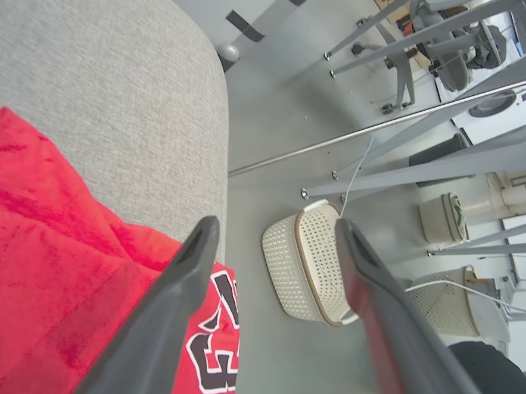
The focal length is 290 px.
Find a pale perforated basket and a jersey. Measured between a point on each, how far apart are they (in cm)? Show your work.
Pale perforated basket: pixel (302, 271), depth ≈ 78.2 cm
Jersey: pixel (15, 253), depth ≈ 12.5 cm
Gap in the image plane ≈ 27.3 cm
Depth gap = 78.2 − 12.5 = 65.7 cm
Total distance = √(gap in the image plane² + depth gap²) = √(27.3² + 65.7²) = 71.1 cm
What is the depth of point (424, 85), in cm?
229.9
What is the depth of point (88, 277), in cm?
14.2
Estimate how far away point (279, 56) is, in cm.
117.5
